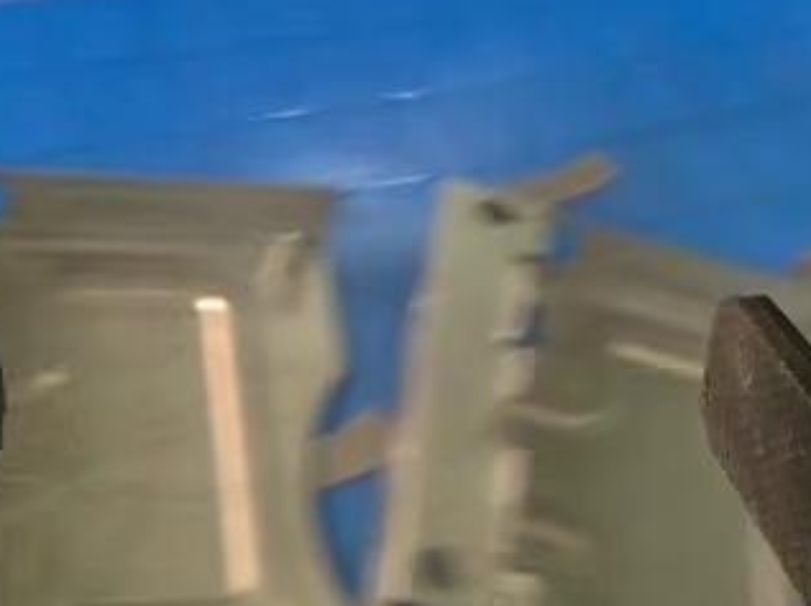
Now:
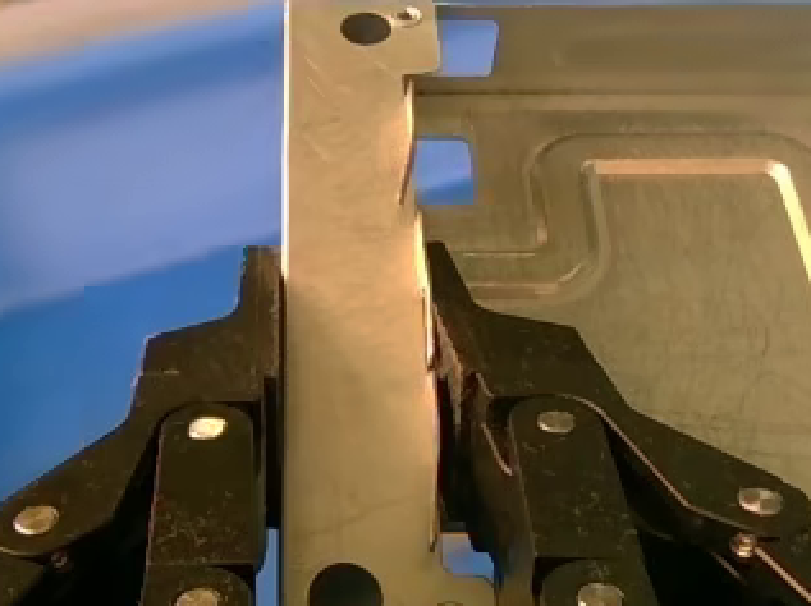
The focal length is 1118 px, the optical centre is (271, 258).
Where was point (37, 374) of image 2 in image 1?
out of view
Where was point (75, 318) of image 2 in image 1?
out of view
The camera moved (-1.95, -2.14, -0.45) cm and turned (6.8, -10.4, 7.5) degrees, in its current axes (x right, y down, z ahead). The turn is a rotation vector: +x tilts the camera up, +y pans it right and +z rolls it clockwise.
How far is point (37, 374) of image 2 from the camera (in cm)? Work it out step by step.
Same point in image 1: out of view, so can't triangulate
Depth by eye: about 31.5 cm
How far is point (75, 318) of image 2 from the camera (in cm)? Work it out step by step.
Same point in image 1: out of view, so can't triangulate
Depth by eye: about 33.2 cm
